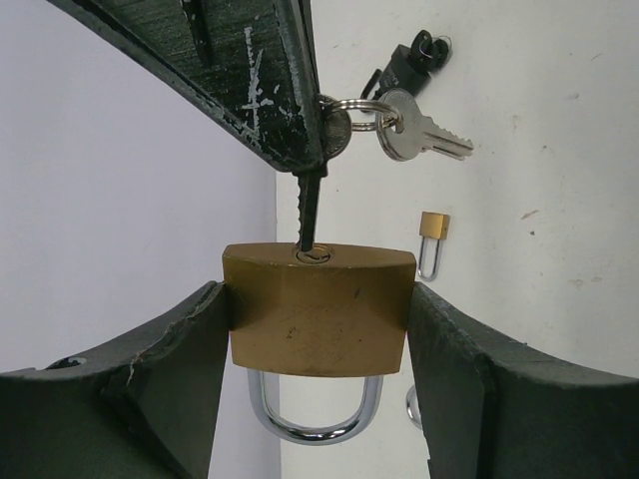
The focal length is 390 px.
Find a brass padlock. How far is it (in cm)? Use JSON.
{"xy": [318, 311], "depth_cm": 13.2}
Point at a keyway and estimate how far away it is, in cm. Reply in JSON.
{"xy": [313, 255], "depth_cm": 13.3}
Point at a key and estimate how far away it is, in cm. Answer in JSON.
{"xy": [311, 205], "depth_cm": 11.1}
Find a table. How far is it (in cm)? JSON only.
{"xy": [544, 200], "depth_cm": 32.3}
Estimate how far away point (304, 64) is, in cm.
9.1
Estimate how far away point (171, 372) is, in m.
0.09
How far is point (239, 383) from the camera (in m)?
0.68
